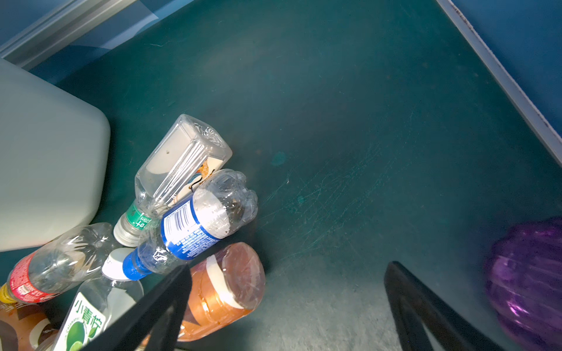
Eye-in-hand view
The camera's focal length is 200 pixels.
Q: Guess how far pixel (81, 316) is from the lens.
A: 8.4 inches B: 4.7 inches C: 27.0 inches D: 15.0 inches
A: A
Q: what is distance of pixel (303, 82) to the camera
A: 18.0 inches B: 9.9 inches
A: B
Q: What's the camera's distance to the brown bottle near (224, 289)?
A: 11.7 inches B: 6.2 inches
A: B
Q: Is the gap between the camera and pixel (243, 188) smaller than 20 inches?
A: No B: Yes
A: B
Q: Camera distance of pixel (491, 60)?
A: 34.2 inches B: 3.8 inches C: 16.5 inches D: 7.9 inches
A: D
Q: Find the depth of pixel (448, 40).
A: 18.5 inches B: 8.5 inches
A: B
